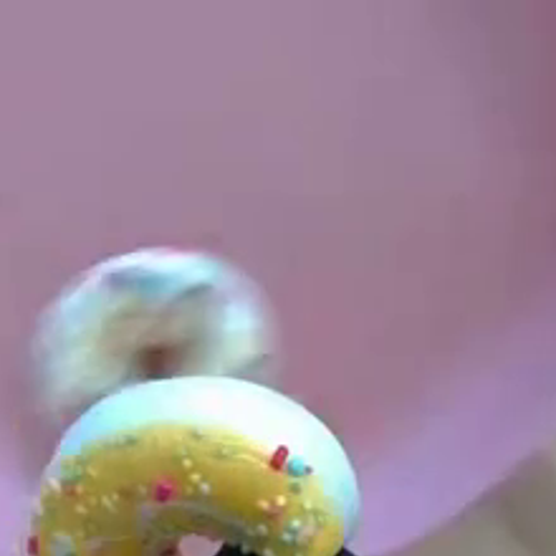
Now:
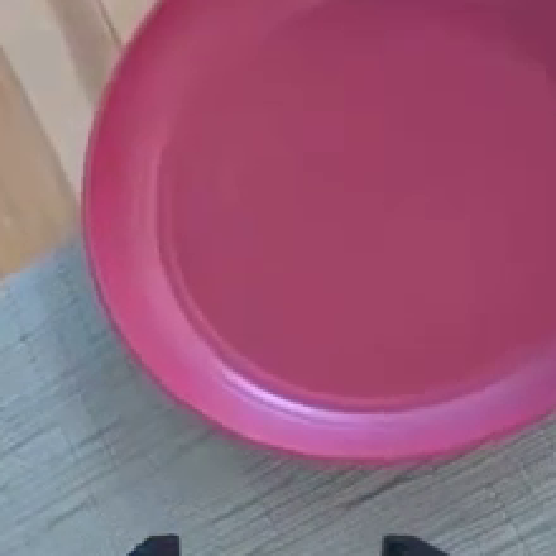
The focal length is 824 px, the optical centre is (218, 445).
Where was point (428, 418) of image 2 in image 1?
out of view
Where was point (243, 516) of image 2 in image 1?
out of view
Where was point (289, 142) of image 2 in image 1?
out of view
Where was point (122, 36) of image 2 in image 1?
out of view
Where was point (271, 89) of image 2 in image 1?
out of view
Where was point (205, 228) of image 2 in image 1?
out of view
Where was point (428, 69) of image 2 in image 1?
out of view
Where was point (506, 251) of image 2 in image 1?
out of view
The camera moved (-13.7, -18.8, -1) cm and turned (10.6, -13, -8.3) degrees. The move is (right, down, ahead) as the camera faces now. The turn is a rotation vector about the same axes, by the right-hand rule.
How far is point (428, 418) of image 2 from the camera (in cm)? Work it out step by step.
Match in image 1: out of view, so can't triangulate
Depth by eye ≈ 25.1 cm
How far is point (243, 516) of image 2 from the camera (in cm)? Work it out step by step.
Match in image 1: out of view, so can't triangulate
Depth by eye ≈ 27.8 cm
